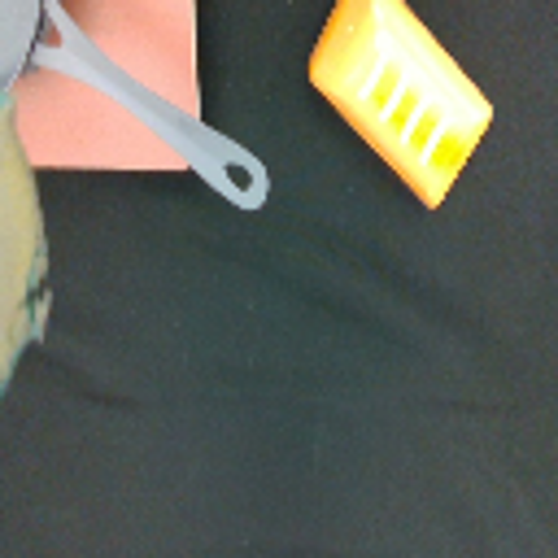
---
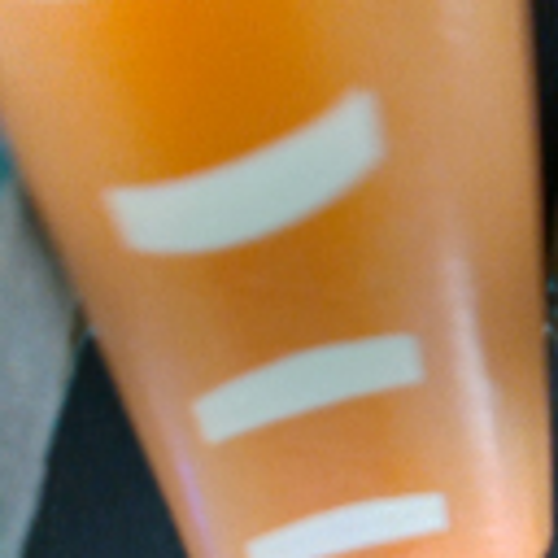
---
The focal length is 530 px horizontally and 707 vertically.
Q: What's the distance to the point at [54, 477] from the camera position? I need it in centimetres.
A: 7.6 cm
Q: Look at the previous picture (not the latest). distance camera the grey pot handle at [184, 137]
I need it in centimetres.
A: 22.1 cm
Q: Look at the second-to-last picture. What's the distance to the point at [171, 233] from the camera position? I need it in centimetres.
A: 33.2 cm
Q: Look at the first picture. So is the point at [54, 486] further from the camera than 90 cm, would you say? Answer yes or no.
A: no
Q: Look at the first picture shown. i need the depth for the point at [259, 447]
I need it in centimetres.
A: 38.5 cm
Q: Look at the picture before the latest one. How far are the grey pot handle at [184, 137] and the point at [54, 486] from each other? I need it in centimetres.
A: 26.3 cm
